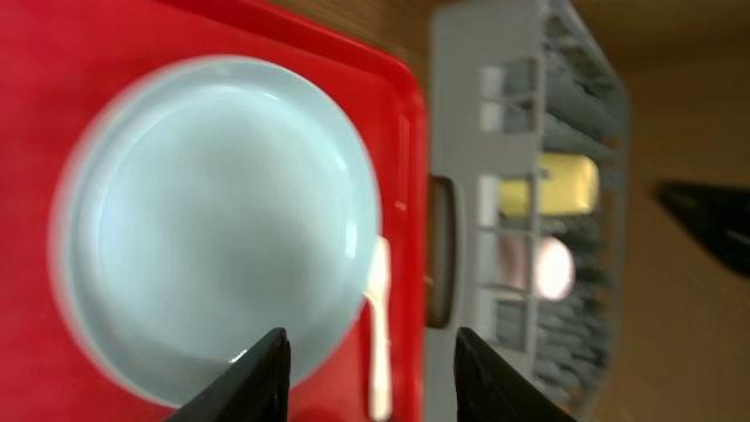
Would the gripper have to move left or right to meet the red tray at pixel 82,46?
left
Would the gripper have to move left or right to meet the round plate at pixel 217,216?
left
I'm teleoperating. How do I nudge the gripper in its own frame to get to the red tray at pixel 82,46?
4.8 in left / 2.6 in up / 4.0 in forward
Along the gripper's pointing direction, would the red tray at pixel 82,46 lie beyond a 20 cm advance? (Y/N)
N
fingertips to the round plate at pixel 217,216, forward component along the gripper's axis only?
4.4 in
